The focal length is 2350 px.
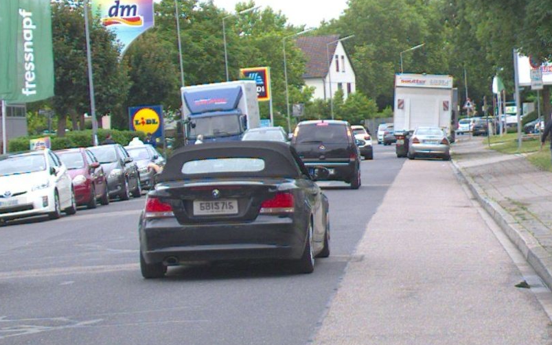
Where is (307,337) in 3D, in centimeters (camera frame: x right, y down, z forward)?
(22, 116, 1667)

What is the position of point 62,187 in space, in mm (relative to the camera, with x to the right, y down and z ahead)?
(-4370, 303, 48319)

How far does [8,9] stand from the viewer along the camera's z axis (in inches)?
2400

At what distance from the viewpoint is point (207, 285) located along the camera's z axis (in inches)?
874

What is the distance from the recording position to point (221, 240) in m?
22.7

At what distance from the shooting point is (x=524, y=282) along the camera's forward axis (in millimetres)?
22366

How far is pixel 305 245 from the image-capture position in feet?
74.7

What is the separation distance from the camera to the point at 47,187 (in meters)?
48.3

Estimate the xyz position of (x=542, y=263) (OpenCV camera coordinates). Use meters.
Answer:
(2.87, 0.97, 25.30)

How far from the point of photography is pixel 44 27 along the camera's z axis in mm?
67868

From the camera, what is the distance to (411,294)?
819 inches

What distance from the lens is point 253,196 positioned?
74.0 ft
